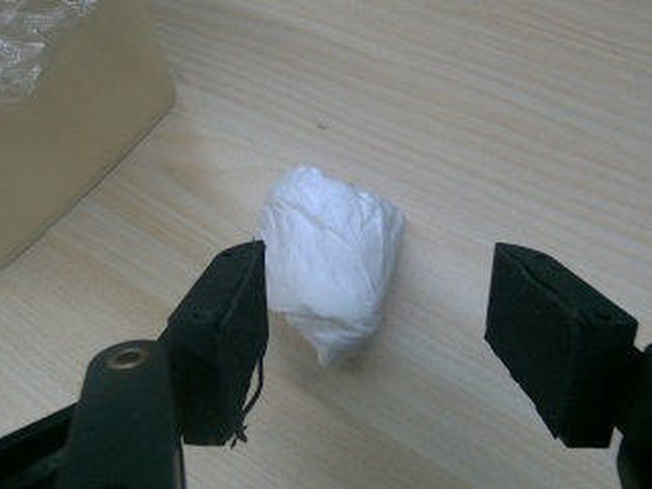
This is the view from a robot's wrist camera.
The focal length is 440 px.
Comparing how far the crumpled white paper wad @ (331, 261) and pixel (534, 90) are from the camera, the farther is pixel (534, 90).
The image puts pixel (587, 90) at a depth of 0.225 meters.
Seen from the camera, pixel (545, 392) lies at a depth of 0.076 meters.
The distance separating pixel (545, 392) and the crumpled white paper wad @ (331, 261) is roughly 0.080 meters.
Relative to the camera, pixel (290, 459) sits at a depth of 0.152 meters.
